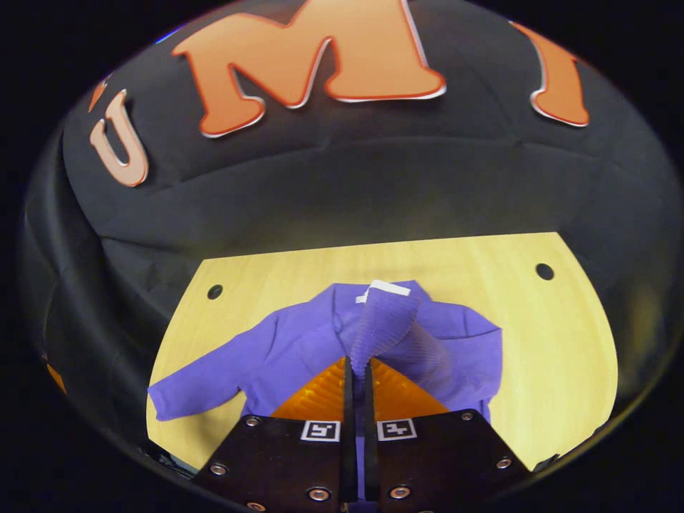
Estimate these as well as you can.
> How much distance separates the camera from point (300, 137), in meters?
0.288 meters
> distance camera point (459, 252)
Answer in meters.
0.486 meters
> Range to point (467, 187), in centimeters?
35.3 centimeters
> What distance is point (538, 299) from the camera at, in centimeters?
33.9 centimeters
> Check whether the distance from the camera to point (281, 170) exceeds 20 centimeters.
yep
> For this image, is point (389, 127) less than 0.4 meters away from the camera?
yep
